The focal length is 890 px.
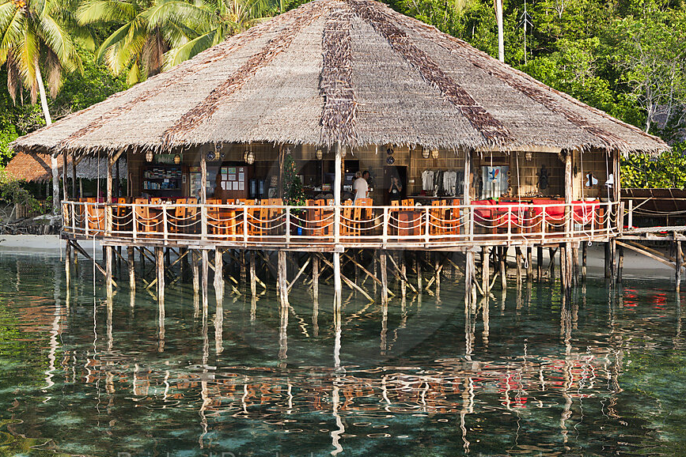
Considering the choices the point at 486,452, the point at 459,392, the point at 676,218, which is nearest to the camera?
the point at 486,452

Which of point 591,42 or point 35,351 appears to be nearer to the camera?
point 35,351

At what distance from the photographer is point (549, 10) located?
4711 cm

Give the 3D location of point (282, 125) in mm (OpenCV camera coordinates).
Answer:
(-1561, -2681, 22964)

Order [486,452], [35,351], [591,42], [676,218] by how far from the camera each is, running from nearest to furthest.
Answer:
[486,452] < [35,351] < [676,218] < [591,42]

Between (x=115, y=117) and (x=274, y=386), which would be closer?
(x=274, y=386)

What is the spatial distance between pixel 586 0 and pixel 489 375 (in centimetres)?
3525

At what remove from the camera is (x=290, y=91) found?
24.8 m

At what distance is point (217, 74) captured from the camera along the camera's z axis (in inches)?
1058

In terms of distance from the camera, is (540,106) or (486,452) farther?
(540,106)

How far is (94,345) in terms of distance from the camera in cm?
2045

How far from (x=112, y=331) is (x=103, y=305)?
3.85m

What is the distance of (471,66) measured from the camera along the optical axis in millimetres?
28060

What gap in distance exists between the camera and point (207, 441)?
45.3 feet

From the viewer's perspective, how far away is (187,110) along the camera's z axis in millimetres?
24975

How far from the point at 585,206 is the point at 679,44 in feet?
57.1

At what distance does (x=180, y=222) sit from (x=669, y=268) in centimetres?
1830

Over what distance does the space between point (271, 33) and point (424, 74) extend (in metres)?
6.05

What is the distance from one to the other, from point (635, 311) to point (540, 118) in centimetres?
605

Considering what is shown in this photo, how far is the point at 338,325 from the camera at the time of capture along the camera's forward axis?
2234 cm

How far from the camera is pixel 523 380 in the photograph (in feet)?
57.5

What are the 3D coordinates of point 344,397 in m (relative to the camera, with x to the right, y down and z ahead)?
(0.03, 3.08, 16.25)

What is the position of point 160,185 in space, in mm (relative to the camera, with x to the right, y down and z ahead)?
(-6162, -1454, 29835)
